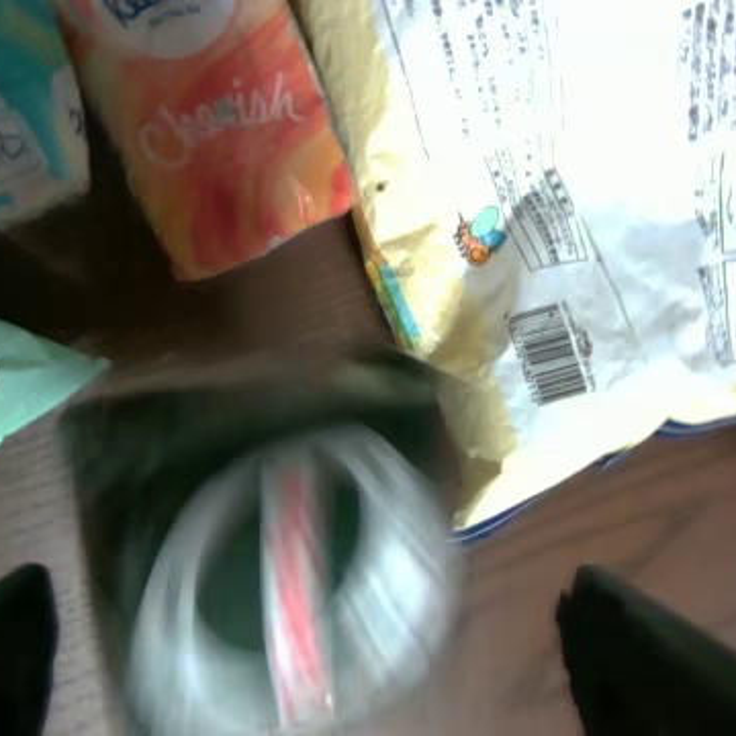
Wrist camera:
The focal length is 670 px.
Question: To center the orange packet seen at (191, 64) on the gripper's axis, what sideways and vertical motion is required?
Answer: It's 2.5 centimeters left and 6.8 centimeters up.

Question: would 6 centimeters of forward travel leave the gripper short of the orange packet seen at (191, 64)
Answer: Yes

